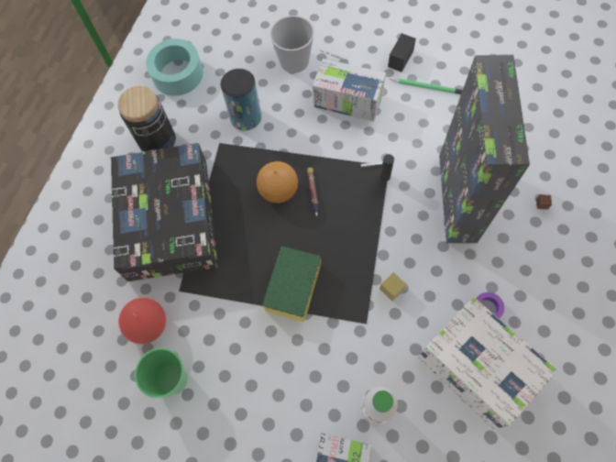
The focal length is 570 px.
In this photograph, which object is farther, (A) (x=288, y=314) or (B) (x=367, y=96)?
(B) (x=367, y=96)

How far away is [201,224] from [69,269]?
0.28 m

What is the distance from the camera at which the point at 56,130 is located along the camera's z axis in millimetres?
2056

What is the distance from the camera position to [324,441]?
2.963 ft

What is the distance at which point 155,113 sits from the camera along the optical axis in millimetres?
1036

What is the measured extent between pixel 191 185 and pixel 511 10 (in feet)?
2.61

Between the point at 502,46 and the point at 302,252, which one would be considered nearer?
the point at 302,252

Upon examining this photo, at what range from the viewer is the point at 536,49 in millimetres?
1208

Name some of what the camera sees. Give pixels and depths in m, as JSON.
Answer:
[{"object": "cube", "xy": [544, 202], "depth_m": 1.053}, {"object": "box", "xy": [161, 213], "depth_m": 1.008}, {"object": "jar", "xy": [146, 118], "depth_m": 1.025}]

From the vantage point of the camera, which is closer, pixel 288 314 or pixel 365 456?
pixel 365 456

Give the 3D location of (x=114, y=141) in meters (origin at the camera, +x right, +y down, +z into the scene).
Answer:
(-0.400, -0.184, 1.160)

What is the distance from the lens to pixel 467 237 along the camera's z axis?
3.357 feet

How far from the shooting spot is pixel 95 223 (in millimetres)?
1091

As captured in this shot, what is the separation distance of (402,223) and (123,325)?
1.743 feet

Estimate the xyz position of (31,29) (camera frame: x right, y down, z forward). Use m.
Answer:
(-1.107, -0.806, 2.242)

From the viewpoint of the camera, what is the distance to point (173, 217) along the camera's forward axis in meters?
1.00

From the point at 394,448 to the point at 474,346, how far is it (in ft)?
0.69

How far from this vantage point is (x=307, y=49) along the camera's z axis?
1.14m
